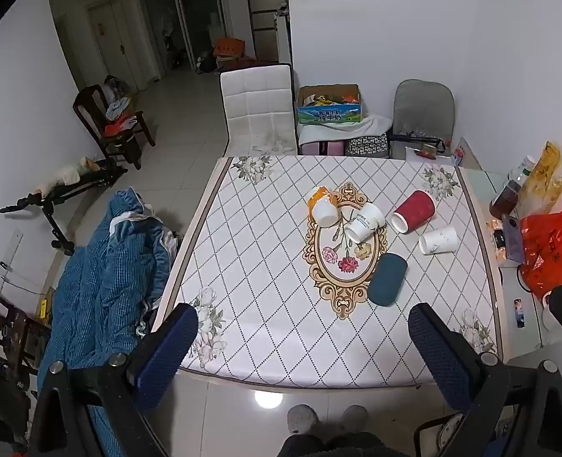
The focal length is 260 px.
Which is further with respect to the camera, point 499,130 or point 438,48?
point 438,48

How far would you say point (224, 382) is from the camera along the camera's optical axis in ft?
1.687

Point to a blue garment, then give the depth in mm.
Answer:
(108, 279), 921 mm

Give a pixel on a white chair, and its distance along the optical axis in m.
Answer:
(258, 112), 1.380 m

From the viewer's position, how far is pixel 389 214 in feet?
2.213

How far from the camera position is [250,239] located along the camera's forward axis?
69.1cm

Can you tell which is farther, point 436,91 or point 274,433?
point 436,91

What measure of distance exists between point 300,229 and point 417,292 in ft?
1.134

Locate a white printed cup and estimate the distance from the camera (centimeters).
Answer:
(364, 221), 60.6 centimeters

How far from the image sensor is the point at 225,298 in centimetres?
60.0

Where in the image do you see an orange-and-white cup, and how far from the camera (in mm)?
[323,206], 643 mm

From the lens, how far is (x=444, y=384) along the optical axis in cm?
7.0

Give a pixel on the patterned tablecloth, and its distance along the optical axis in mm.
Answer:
(258,279), 620 mm

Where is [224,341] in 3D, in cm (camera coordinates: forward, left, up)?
(54.1, 13.5, -25.9)

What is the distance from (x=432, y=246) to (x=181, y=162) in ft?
7.043

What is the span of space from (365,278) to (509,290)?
452 mm

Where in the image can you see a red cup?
[414, 211]

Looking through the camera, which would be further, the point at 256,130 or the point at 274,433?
the point at 256,130

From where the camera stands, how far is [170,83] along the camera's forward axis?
3.527 meters

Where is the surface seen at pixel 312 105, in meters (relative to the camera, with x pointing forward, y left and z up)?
(1.292, -0.164, 0.684)

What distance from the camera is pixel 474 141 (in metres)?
1.010

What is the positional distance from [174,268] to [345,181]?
575 millimetres

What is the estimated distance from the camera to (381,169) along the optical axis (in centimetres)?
79.1
